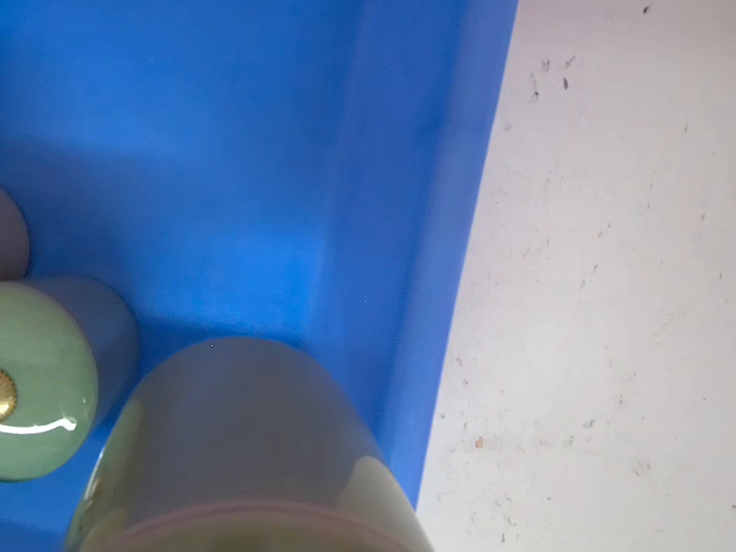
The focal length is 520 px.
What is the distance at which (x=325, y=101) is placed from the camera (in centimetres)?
29.3

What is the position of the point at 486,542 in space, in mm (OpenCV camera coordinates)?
(67, 149, 325)

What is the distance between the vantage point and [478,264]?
31.6cm

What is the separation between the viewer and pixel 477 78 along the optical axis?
180 millimetres

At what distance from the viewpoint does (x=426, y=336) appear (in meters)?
0.181

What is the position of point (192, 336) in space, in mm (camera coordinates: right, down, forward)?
(-103, 33, 286)

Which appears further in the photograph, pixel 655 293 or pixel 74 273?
pixel 655 293

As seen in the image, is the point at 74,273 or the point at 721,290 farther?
the point at 721,290

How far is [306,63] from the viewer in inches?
11.42

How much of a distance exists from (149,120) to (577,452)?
0.306 metres

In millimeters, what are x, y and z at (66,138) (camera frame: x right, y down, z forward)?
(-170, -73, 267)

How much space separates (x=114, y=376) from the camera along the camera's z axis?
0.228m

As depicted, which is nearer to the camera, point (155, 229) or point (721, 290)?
point (155, 229)

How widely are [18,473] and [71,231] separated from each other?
0.131 m

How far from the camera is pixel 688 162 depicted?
0.334m

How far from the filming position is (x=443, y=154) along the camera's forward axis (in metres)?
0.179

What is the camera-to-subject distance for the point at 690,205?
0.336 meters

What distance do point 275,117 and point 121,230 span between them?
0.106 metres

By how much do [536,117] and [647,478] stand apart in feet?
0.678

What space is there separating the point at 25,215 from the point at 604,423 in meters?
0.354

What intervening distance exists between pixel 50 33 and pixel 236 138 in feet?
0.384
